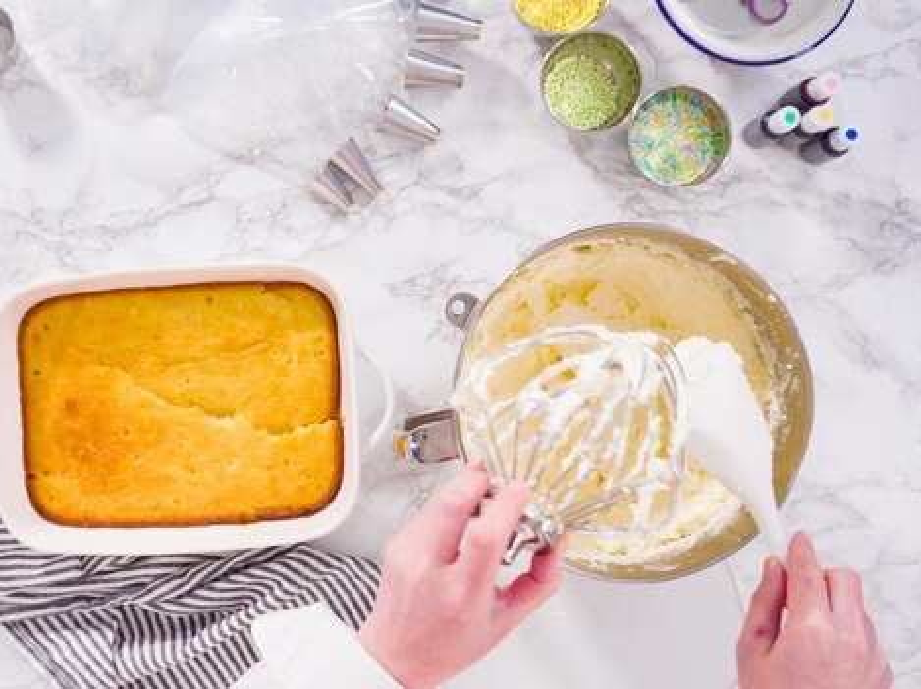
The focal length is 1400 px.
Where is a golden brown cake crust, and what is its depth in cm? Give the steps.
Position in the image: (183, 405)
Opposite edges: (22, 413), (336, 397)
Apparent size = sqrt((336 - 22)^2 + (413 - 397)^2) = 314 px
Actual size: about 23.5 cm
Depth = focal length * actual size / apparent size = 1400 * 23.5 / 314 = 104.8 cm
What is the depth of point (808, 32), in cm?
107.2
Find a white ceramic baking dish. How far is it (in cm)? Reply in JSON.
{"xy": [179, 536], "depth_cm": 104.7}
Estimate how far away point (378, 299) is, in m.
1.112
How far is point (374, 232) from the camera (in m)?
1.110
